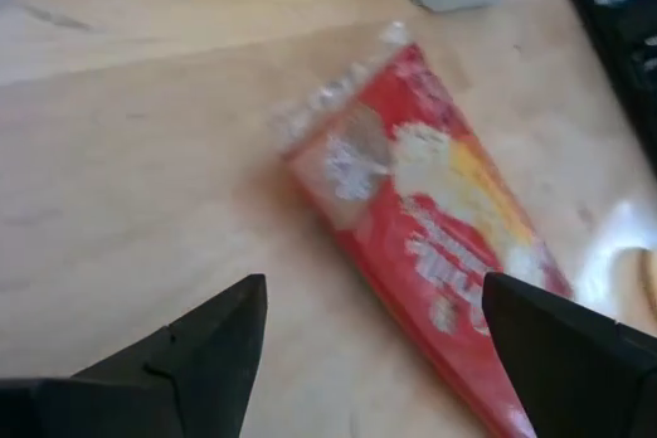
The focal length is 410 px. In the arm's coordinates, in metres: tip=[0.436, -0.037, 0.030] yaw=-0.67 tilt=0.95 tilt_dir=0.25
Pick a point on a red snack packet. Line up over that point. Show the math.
Red snack packet: at (434, 224)
Going straight down, the gripper lands at: (305, 300)
Offset right in the picture ~ 0.036 m
Offset up in the picture ~ 0.027 m
Picture right, in the arm's axes = (cos(yaw), sin(yaw)) = (cos(-0.67), sin(-0.67)) = (0.784, -0.621)
Picture up, in the arm's axes = (-sin(yaw), cos(yaw)) = (0.621, 0.784)
Move = offset right * picture right + offset up * picture up = 0.036 * (0.784, -0.621) + 0.027 * (0.621, 0.784) = (0.045, -0.001) m
Goal = tip + move = (0.436, -0.037) + (0.045, -0.001) = (0.481, -0.038) m
Distance to move = sqrt(0.045**2 + (-0.001)**2) = 0.045 m
Lined up before the move (within 0.02 m)? 0.045 >= 0.02, so no
